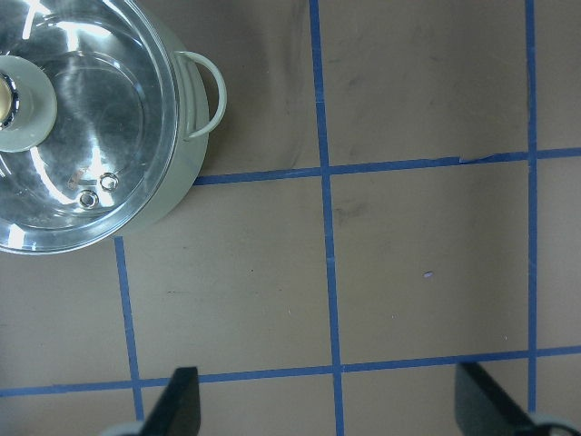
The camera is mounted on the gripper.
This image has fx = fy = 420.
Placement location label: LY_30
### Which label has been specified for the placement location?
The specified placement label is LY_30.

### Which is closer to where the photo was taken from, the lid at pixel (83, 126) or the spot at pixel (45, 255)?
the lid at pixel (83, 126)

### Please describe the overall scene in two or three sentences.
A pale pot with a side handle and a shiny lid stands in the upper left on a tan surface marked with a grid of blue lines. The rest of the surface is largely empty apart from a few small marks. Dark gripper fingers are visible along the bottom edge of the photo.

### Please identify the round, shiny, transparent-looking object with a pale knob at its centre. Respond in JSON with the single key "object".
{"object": "lid"}

### Has the spot at pixel (50, 58) got more than 820 mm of space between it and the camera? Write 1 for yes and 0 for no.
0

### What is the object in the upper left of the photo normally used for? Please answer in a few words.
Cooking or holding food.

